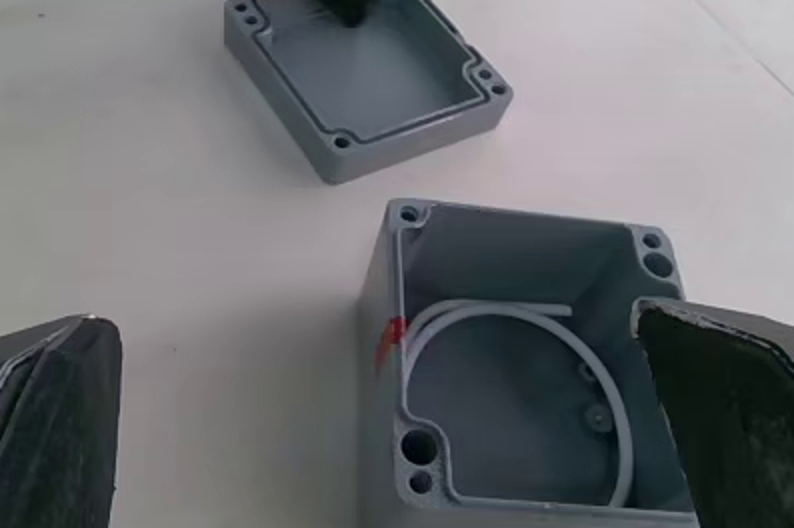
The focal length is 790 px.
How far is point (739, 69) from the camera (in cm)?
29.4
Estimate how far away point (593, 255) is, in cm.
20.0
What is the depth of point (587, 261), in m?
0.201
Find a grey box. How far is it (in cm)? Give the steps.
Pixel: (373, 95)
Opposite edges: (267, 98), (457, 30)
Apparent size = sqrt((457 - 267)**2 + (98 - 30)**2) = 202 px
Physical size ~ 6.9 cm
Depth = focal length * physical size / apparent size = 790 * 6.9 / 202 = 27.0 cm
